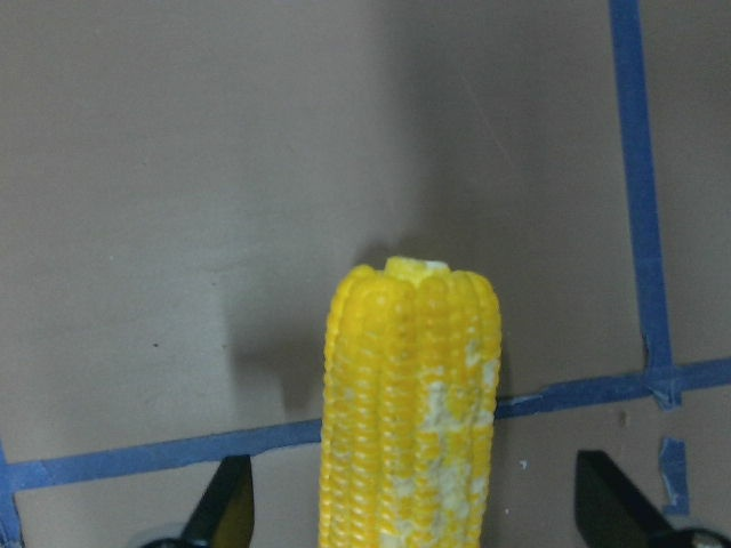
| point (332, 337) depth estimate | 15 cm |
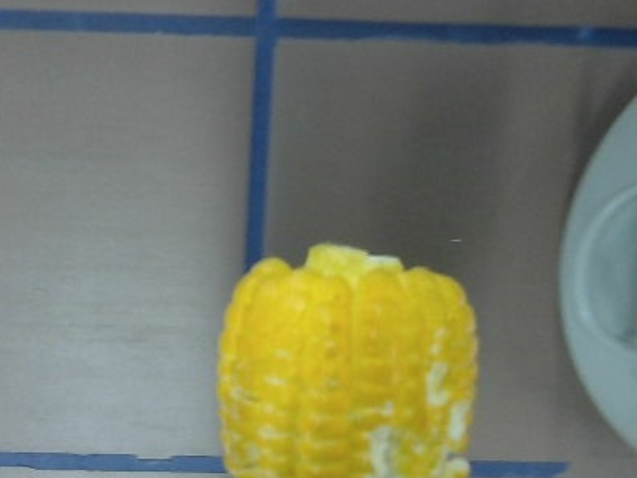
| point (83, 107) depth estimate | 37 cm |
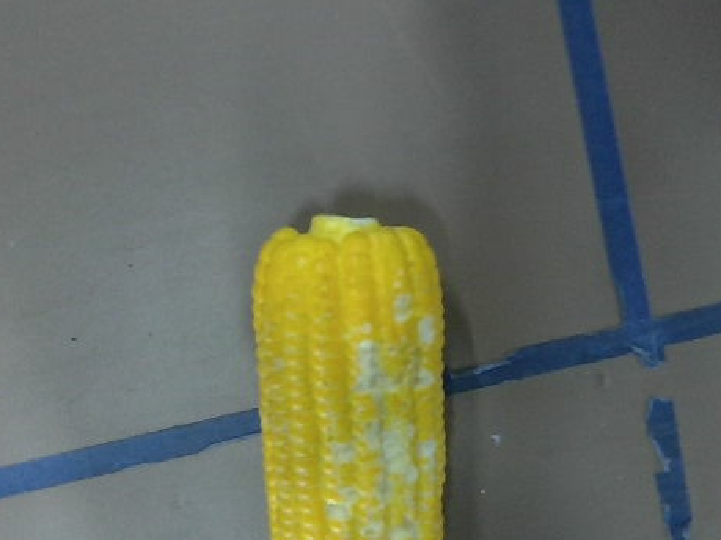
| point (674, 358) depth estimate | 23 cm |
